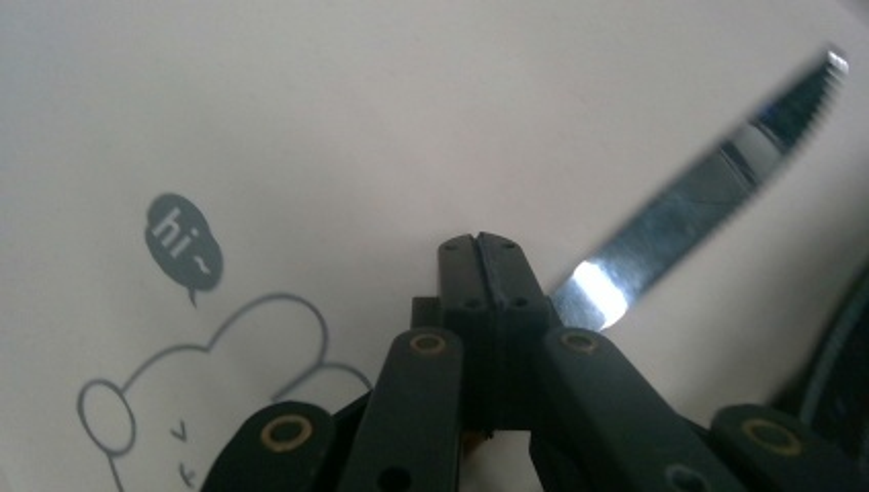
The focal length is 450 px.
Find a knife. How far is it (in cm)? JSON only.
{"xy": [706, 173], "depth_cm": 11.2}
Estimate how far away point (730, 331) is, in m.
0.106
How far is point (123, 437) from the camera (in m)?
0.121
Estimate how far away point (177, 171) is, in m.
0.130
